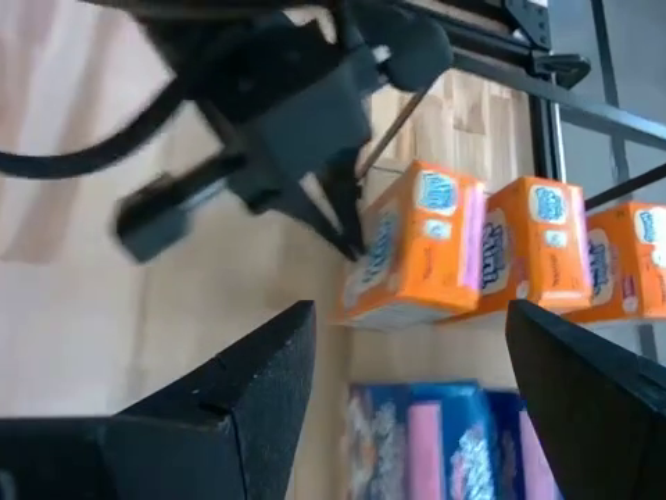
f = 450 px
How far from the tips of my gripper is the orange cereal box seen at [536, 257]?
~14.8 cm
